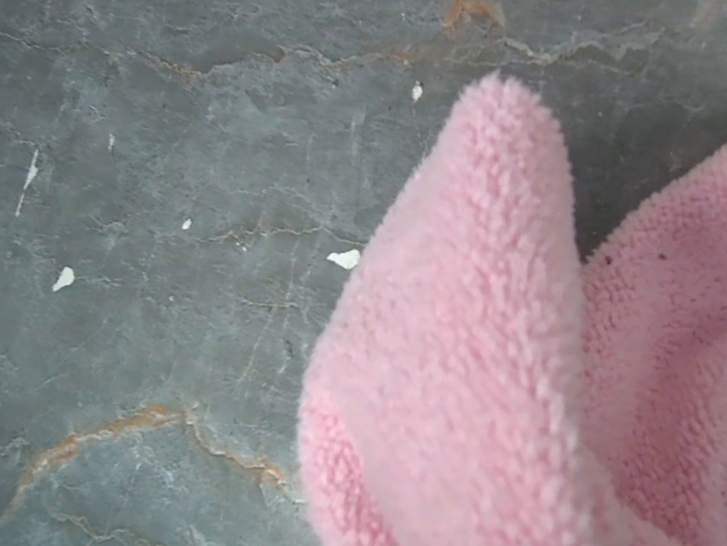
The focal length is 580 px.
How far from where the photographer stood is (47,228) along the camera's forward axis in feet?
0.83

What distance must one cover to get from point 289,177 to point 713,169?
13.2 centimetres

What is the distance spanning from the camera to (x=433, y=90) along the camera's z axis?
182 millimetres

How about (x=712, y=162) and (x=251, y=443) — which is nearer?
(x=712, y=162)

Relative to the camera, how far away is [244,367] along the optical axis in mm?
199

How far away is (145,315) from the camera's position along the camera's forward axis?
0.22m

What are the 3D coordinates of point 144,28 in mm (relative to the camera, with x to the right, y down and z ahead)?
(-79, -86, 247)

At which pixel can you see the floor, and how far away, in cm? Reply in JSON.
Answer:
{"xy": [48, 46], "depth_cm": 27.1}

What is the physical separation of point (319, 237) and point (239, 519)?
8.6cm

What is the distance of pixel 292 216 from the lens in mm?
200

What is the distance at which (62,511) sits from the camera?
0.23 meters

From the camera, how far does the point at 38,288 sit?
25.0cm

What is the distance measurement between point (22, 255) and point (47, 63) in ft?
0.24

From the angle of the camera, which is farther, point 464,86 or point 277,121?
point 277,121

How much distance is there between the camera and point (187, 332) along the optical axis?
21.3 cm

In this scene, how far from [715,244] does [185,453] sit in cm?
17.3

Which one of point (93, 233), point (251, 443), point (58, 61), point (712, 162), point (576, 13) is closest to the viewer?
point (712, 162)

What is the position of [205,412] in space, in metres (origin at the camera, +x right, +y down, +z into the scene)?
(-0.049, 0.043, 0.204)
